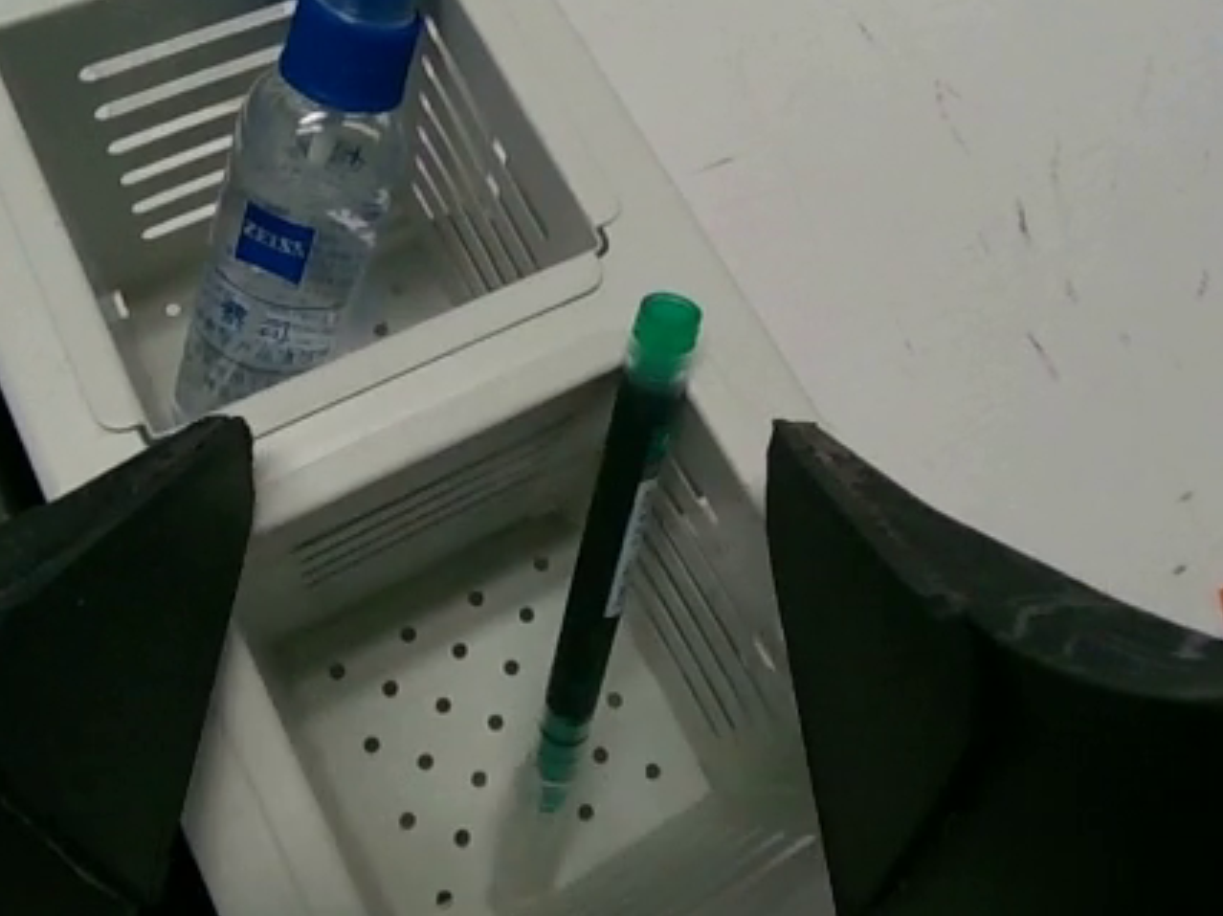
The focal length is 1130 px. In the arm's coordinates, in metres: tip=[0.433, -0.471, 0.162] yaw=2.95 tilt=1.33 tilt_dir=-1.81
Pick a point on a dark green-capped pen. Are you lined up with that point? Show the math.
Dark green-capped pen: pixel (610, 541)
Spot straight below the gripper: (433, 611)
Offset right in the image ≈ 0.023 m
Offset up in the image ≈ -0.003 m
Image right, in the arm's axes = (cos(yaw), sin(yaw)) = (cos(2.95), sin(2.95)) = (-0.982, 0.190)
Image up, in the arm's axes = (-sin(yaw), cos(yaw)) = (-0.190, -0.982)
Move = offset right * image right + offset up * image up = 0.023 * (-0.982, 0.190) + (-0.003) * (-0.190, -0.982) = (-0.022, 0.007) m
New position = tip + move = (0.433, -0.471) + (-0.022, 0.007) = (0.411, -0.464) m
Distance to move = sqrt((-0.022)^2 + 0.007^2) = 0.023 m
Lined up (within 0.02 m)? 0.023 >= 0.02, so no
